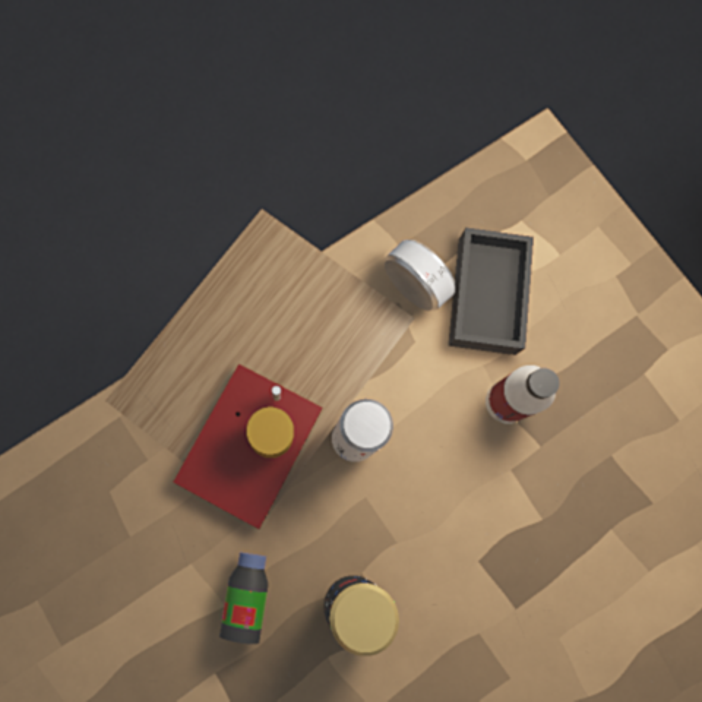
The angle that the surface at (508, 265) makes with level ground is 0 degrees.
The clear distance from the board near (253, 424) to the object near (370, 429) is 2.2 cm.
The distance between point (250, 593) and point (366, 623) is 13.9 cm.
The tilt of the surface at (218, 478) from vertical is 90 degrees.
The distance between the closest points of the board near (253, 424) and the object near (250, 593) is 2.7 cm.
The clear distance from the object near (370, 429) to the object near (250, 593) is 13.9 cm.
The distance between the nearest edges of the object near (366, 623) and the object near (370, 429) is 12.5 cm.
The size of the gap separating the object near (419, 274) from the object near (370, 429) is 14.2 cm.
